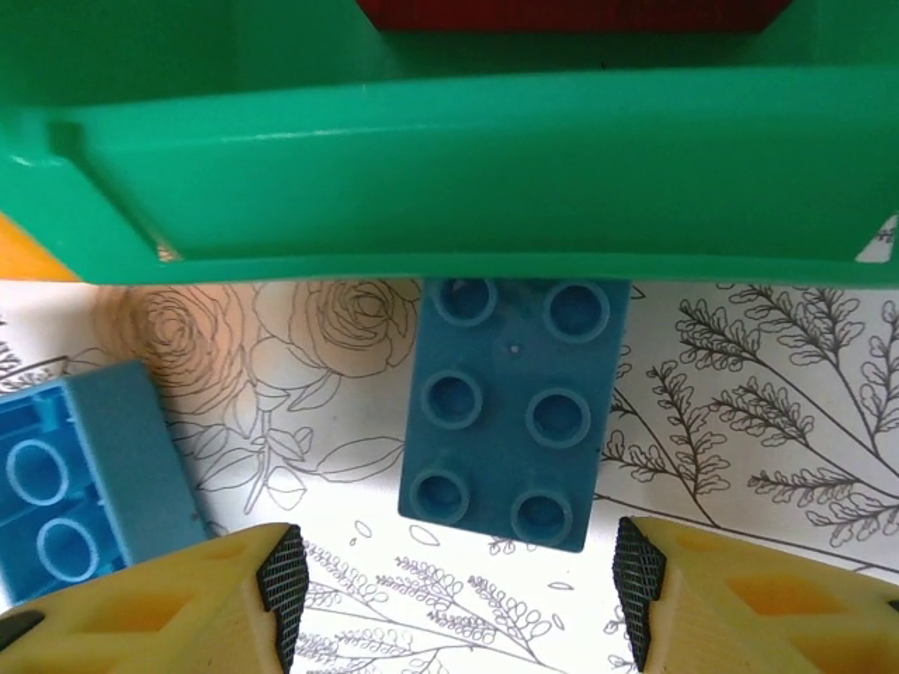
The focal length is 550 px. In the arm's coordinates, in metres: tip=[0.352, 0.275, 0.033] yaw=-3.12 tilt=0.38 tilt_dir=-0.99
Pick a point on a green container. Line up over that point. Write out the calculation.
Green container: at (450, 169)
Spot straight below the gripper: (460, 545)
Offset right in the image ≈ 0.005 m
Offset up in the image ≈ 0.058 m
Image right, in the arm's axes = (cos(yaw), sin(yaw)) = (cos(-3.12), sin(-3.12)) = (-1.000, -0.022)
Image up, in the arm's axes = (-sin(yaw), cos(yaw)) = (0.022, -1.000)
Move = offset right × image right + offset up × image up = 0.005 × (-1.000, -0.022) + 0.058 × (0.022, -1.000) = (-0.004, -0.058) m
Goal = tip + move = (0.352, 0.275) + (-0.004, -0.058) = (0.348, 0.217) m
Distance to move = √((-0.004)² + (-0.058)²) = 0.058 m
Already lined up (within 0.02 m)? 0.058 ≥ 0.02, so no
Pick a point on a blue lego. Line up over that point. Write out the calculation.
Blue lego: at (513, 410)
Spot straight below the gripper: (460, 545)
Offset right in the image ≈ 0.010 m
Offset up in the image ≈ 0.025 m
Image right, in the arm's axes = (cos(yaw), sin(yaw)) = (cos(-3.12), sin(-3.12)) = (-1.000, -0.022)
Image up, in the arm's axes = (-sin(yaw), cos(yaw)) = (0.022, -1.000)
Move = offset right × image right + offset up × image up = 0.010 × (-1.000, -0.022) + 0.025 × (0.022, -1.000) = (-0.009, -0.025) m
Goal = tip + move = (0.352, 0.275) + (-0.009, -0.025) = (0.343, 0.250) m
Distance to move = √((-0.009)² + (-0.025)²) = 0.027 m
Already lined up (within 0.02 m)? 0.027 ≥ 0.02, so no
